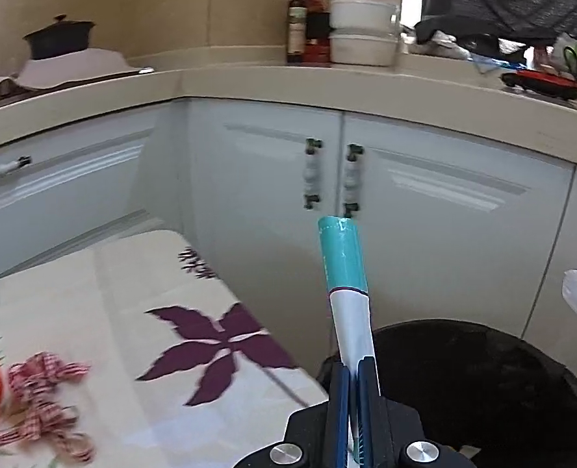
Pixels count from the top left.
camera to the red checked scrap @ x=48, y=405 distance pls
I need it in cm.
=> 20.2
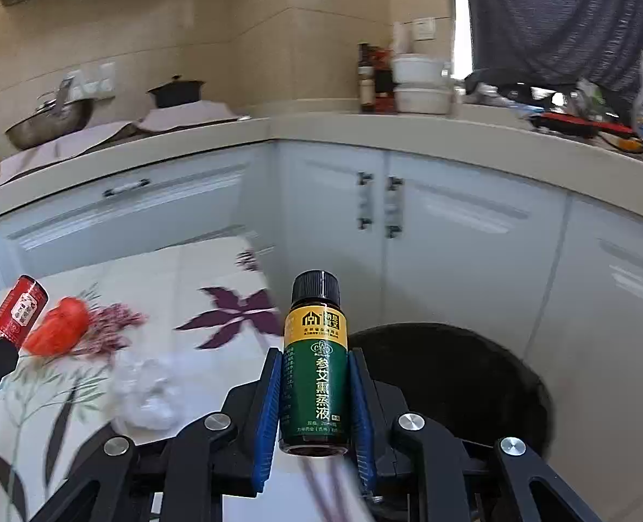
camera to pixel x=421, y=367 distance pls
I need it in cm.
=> 41.8
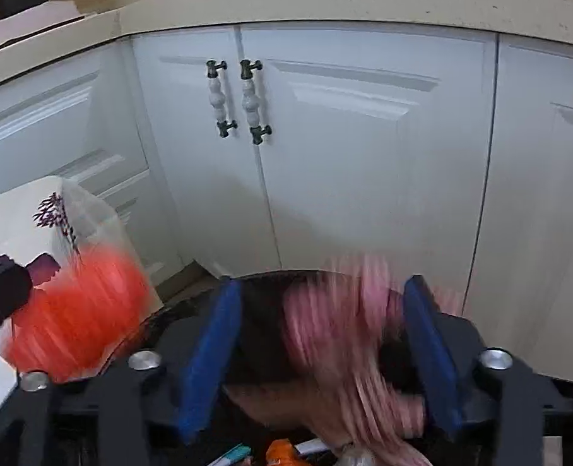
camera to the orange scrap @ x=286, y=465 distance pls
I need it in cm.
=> 30.2
